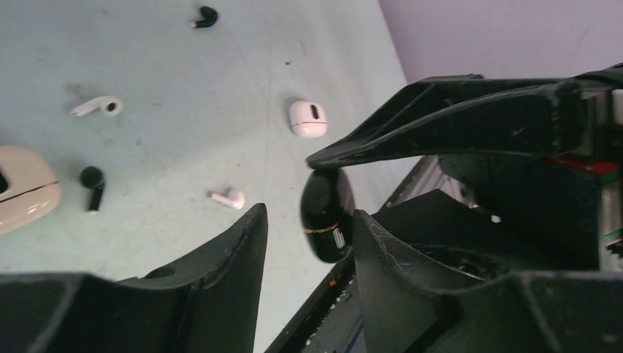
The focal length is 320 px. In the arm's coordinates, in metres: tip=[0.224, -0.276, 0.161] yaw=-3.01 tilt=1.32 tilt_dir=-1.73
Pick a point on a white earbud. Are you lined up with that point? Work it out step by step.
White earbud: at (106, 103)
Where the gripper would land if lowered straight down: (297, 216)
Error right in the picture ≈ -0.060 m
Error up in the picture ≈ 0.088 m
Picture right, in the arm's axes = (cos(yaw), sin(yaw)) = (cos(-3.01), sin(-3.01)) = (-0.991, -0.131)
Picture up, in the arm's axes = (-sin(yaw), cos(yaw)) = (0.131, -0.991)
Move = error right · picture right + error up · picture up = -0.060 · (-0.991, -0.131) + 0.088 · (0.131, -0.991) = (0.071, -0.079) m
Target = tip + move = (0.224, -0.276) + (0.071, -0.079) = (0.295, -0.355) m
Distance to move = √(0.071² + (-0.079)²) = 0.106 m
Lined up (within 0.02 m)? 0.106 ≥ 0.02, so no
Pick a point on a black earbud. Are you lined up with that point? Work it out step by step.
Black earbud: at (92, 176)
Where the gripper would land if lowered straight down: (297, 216)
Error right in the picture ≈ -0.059 m
Error up in the picture ≈ 0.036 m
Picture right, in the arm's axes = (cos(yaw), sin(yaw)) = (cos(-3.01), sin(-3.01)) = (-0.991, -0.131)
Picture up, in the arm's axes = (-sin(yaw), cos(yaw)) = (0.131, -0.991)
Move = error right · picture right + error up · picture up = -0.059 · (-0.991, -0.131) + 0.036 · (0.131, -0.991) = (0.063, -0.028) m
Target = tip + move = (0.224, -0.276) + (0.063, -0.028) = (0.287, -0.304) m
Distance to move = √(0.063² + (-0.028)²) = 0.069 m
Lined up (within 0.02 m)? 0.069 ≥ 0.02, so no
